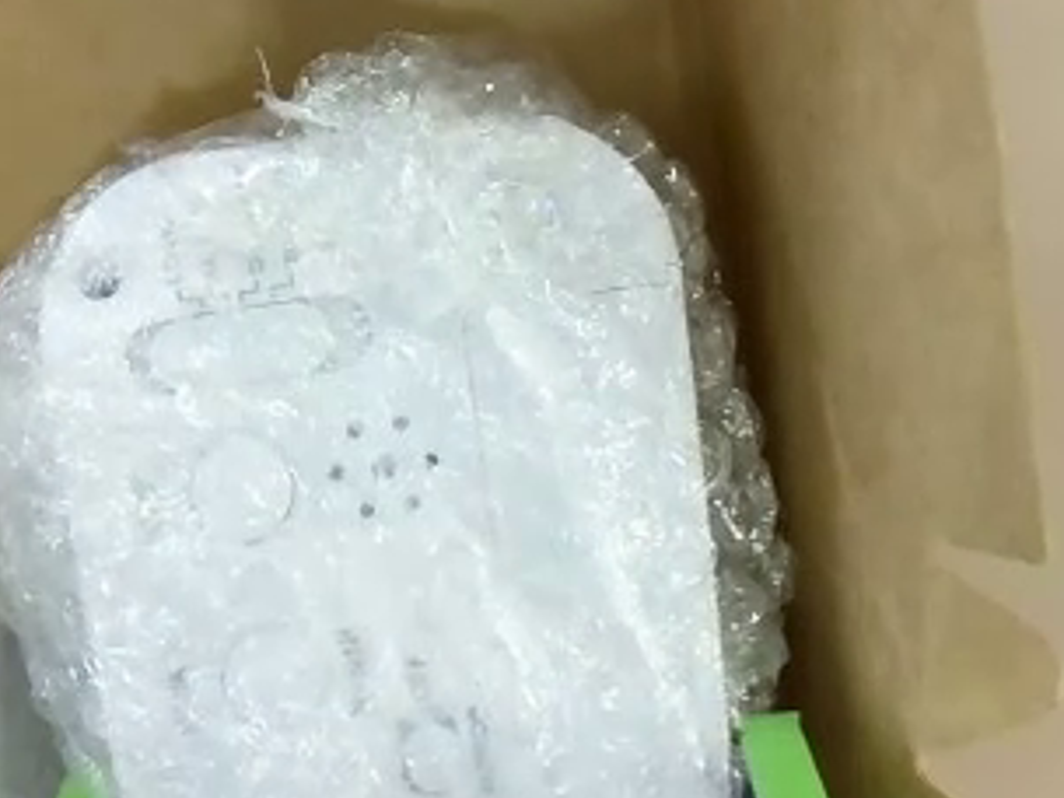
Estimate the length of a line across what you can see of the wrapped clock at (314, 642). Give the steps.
Real span ≈ 7.0 cm
Edge pixels: (29, 652), (722, 630)
Span in pixels = sqrt((722 - 29)^2 + (652 - 630)^2) = 693 px
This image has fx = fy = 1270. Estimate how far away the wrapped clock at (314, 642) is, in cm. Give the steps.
Depth = focal length * real span / span in pixels = 1270 * 7.0 / 693 = 12.8 cm
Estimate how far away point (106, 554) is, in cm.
12.1
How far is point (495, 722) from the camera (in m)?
0.121
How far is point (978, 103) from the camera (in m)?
0.100
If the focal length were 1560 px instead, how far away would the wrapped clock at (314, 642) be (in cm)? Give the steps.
Depth = focal length * real span / span in pixels = 1560 * 7.0 / 693 = 15.8 cm
